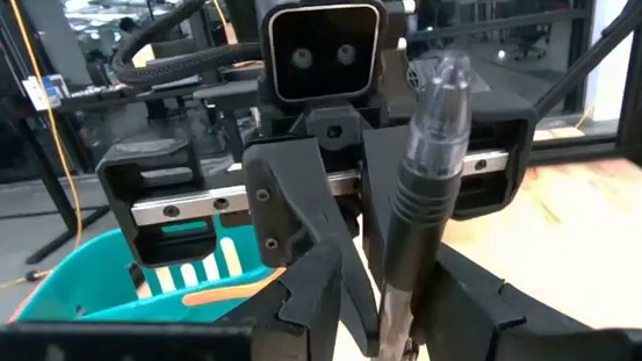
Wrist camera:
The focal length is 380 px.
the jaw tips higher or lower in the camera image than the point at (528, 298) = higher
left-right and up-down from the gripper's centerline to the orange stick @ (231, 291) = 3.9 inches to the left, then 4.8 inches down
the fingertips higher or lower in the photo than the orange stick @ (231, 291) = higher
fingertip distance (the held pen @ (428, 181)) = 1.7 inches
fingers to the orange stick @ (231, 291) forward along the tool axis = 5.9 inches
